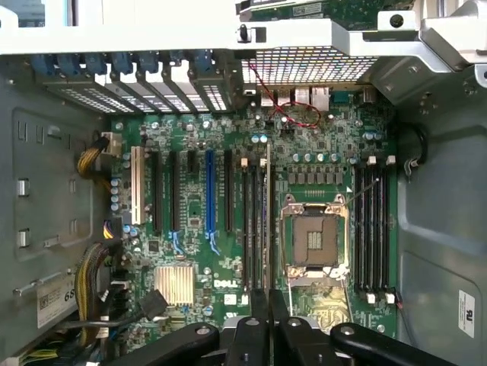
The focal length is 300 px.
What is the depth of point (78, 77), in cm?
23.2
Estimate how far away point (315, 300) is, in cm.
33.6
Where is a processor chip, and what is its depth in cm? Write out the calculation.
Location: (315, 232)
Edges: (315, 216), (315, 266)
Size in the image = 266 - 216 = 50 px
Physical size ≈ 5.5 cm
Depth = focal length * physical size / size in the image = 300 * 5.5 / 50 = 33.0 cm
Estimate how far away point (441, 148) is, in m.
0.255
